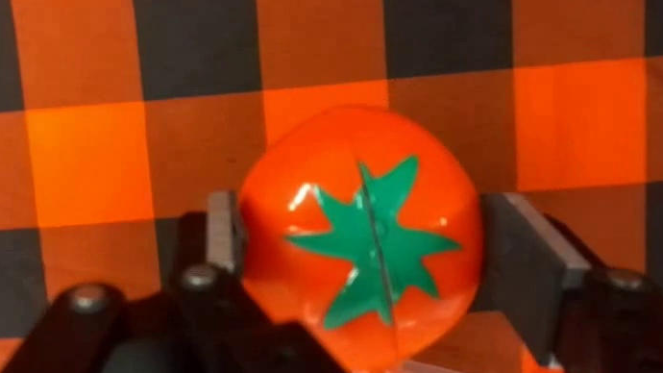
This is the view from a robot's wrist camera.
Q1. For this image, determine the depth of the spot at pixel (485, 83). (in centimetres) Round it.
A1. 24 centimetres

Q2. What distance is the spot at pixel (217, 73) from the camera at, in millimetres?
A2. 231 millimetres

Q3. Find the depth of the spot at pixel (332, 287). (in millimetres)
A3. 166 millimetres

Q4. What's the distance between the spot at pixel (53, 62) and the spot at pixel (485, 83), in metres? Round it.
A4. 0.14 metres

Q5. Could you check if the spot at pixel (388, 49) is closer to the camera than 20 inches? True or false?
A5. True

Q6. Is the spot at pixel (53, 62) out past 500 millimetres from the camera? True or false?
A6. False

